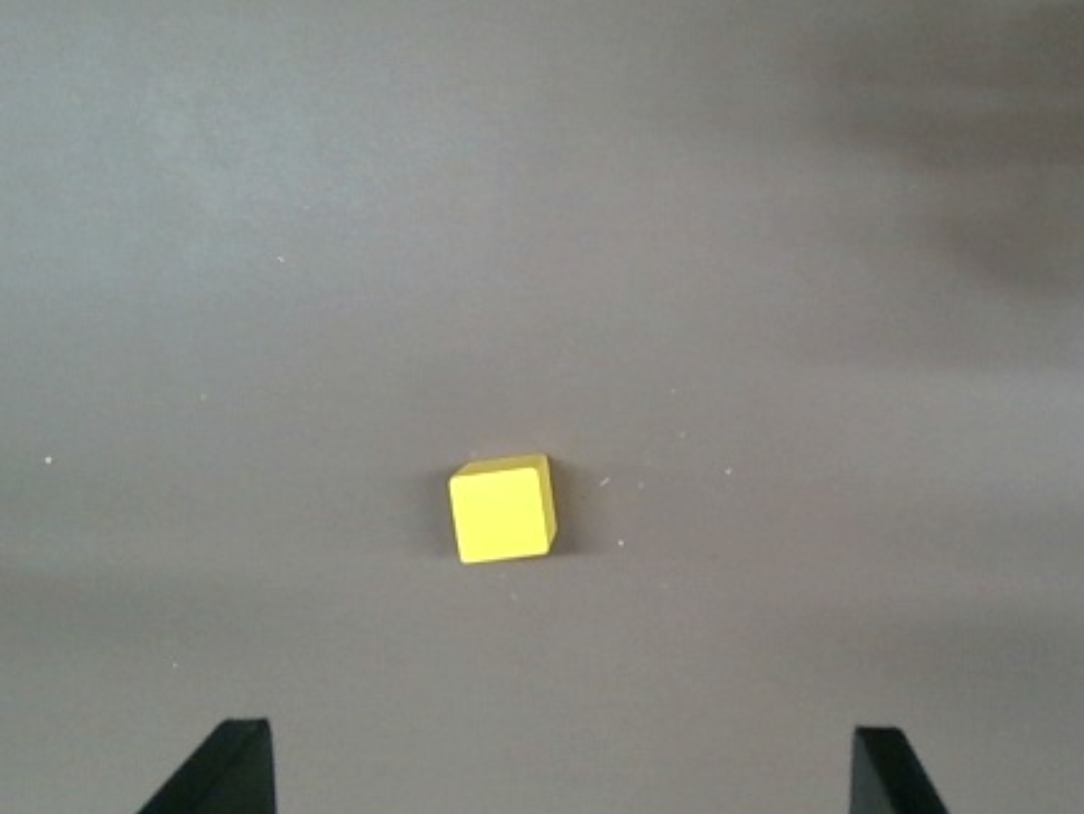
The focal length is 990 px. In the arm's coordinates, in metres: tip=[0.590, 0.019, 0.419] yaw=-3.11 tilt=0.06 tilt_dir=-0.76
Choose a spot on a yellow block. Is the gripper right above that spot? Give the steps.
Yellow block: at (505, 510)
Spot straight below the gripper: (640, 439)
Gap right in the image: about -0.073 m
Gap up in the image: about -0.033 m
Image right, in the arm's axes = (cos(yaw), sin(yaw)) = (cos(-3.11), sin(-3.11)) = (-1.000, -0.032)
Image up, in the arm's axes = (-sin(yaw), cos(yaw)) = (0.032, -1.000)
Move = gap right * image right + gap up * image up = -0.073 * (-1.000, -0.032) + (-0.033) * (0.032, -1.000) = (0.072, 0.035) m
Target = tip + move = (0.590, 0.019) + (0.072, 0.035) = (0.662, 0.054) m
Length of the move = sqrt(0.072^2 + 0.035^2) = 0.080 m
Lined up (within 0.02 m)? 0.080 >= 0.02, so no
